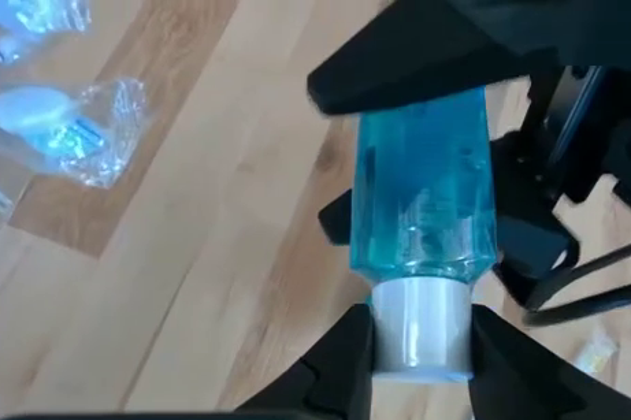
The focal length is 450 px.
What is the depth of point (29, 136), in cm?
11.2
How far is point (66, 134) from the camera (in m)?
0.11
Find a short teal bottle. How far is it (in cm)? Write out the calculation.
Position in the image: (423, 252)
Opposite edges: (352, 234), (494, 234)
Size in pixels = 494 - 352 = 142 px
Real size ≈ 3.2 cm
Depth = focal length × real size / size in pixels = 450 × 3.2 / 142 = 10.1 cm
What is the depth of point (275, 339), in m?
0.27
